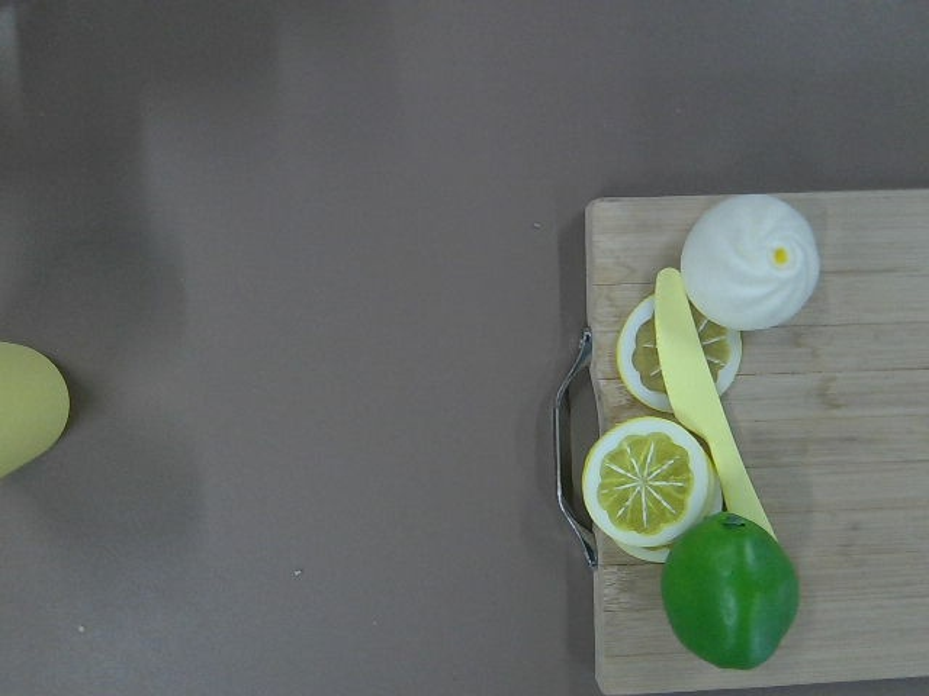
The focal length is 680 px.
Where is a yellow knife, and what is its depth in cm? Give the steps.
Position in the image: (688, 380)
Edge pixels: (677, 417), (721, 401)
Span in the image = √((721 - 677)² + (417 - 401)²) = 47 px
True span ≈ 2.2 cm
Distance from the camera = focal length × true span / span in the image = 680 × 2.2 / 47 = 31.8 cm
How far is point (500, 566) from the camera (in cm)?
33.7
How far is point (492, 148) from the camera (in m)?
0.331
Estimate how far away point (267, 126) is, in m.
0.328
